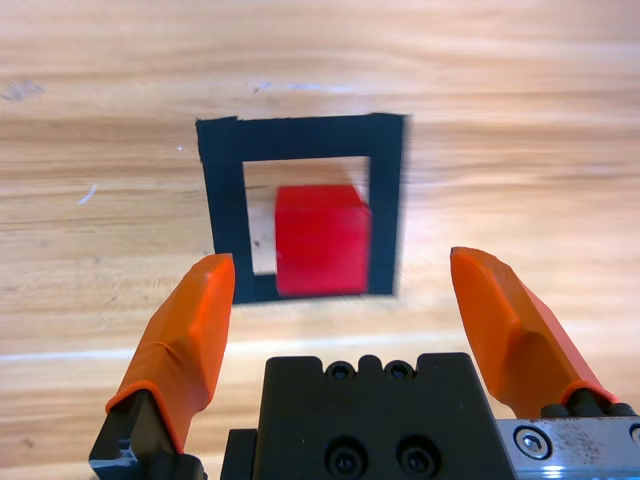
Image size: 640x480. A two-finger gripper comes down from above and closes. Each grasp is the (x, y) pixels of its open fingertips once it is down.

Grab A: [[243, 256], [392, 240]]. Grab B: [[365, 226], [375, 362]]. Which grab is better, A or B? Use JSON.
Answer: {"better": "A", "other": "finger_hits_object"}

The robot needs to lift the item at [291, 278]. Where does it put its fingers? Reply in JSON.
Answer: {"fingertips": [[257, 230], [376, 229]]}

